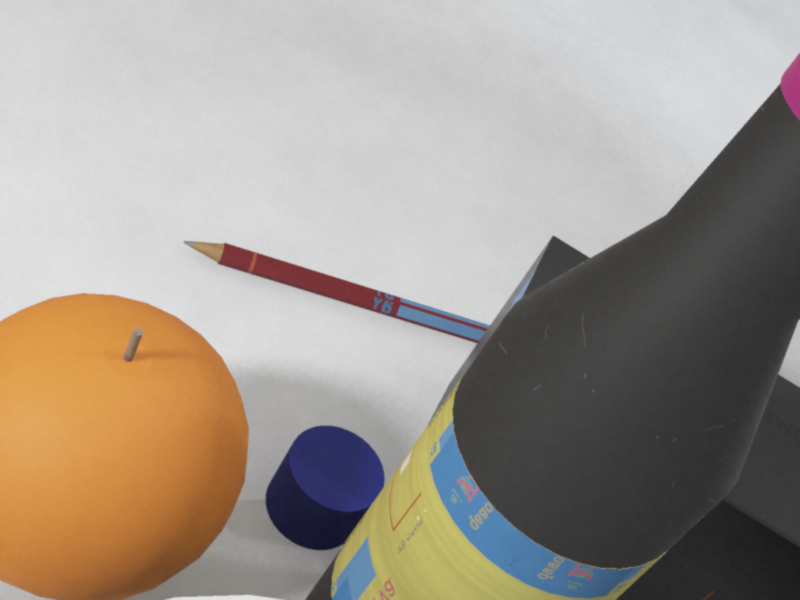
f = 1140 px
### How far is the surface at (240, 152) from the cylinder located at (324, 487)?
17.8 centimeters

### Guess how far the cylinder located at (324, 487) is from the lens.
34.2 centimeters

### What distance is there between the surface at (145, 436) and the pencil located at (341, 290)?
16.7 centimeters

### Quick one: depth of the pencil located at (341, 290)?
42.8 centimeters

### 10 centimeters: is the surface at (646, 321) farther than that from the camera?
yes

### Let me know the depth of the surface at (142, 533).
27.1 centimeters

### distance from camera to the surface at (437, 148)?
52.9 centimeters

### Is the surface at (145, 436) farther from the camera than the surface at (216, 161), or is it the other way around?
the surface at (216, 161)

